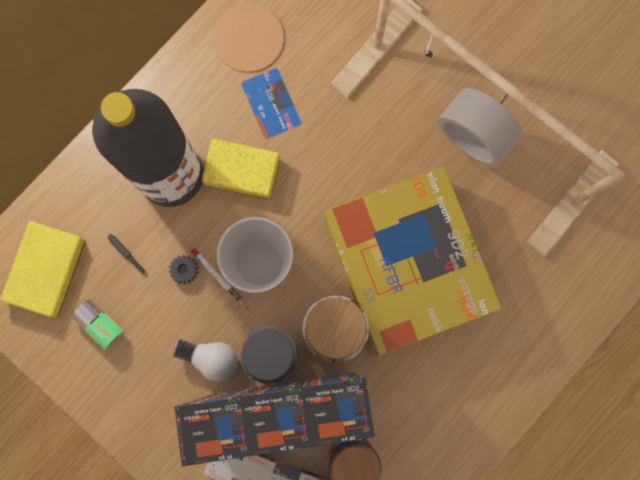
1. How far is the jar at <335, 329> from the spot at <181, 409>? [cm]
24.6 centimeters
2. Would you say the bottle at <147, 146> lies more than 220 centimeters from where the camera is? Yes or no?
No
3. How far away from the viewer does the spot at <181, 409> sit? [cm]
81.2 centimeters
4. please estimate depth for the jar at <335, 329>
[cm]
100.0 centimeters
